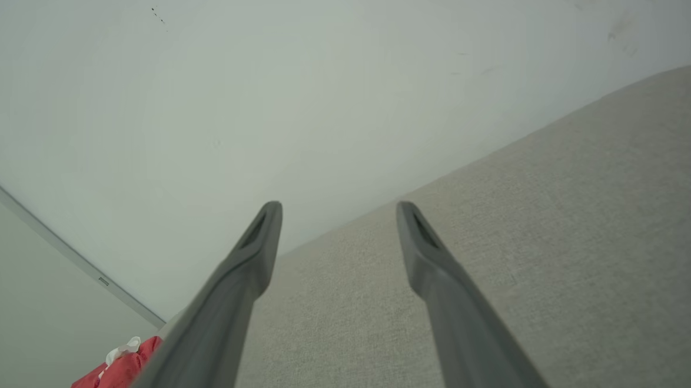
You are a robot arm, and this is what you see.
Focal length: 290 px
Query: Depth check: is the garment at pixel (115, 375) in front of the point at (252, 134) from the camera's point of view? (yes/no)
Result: Yes.
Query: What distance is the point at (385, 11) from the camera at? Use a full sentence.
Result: The distance from the camera to the point at (385, 11) is 49.3 cm.
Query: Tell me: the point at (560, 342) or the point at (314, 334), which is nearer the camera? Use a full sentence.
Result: Comparing the point at (560, 342) and the point at (314, 334), the smaller distance from the camera belongs to the point at (560, 342).
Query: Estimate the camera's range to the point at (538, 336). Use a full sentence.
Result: The z-distance from the camera to the point at (538, 336) is 19.9 cm.
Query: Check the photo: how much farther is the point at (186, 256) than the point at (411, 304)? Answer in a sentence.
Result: The distance from the camera to the point at (186, 256) minus the distance to the point at (411, 304) comes out to 55.8 cm.
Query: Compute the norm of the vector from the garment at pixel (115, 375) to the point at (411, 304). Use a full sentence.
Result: The garment at pixel (115, 375) and the point at (411, 304) are 50.2 cm apart.
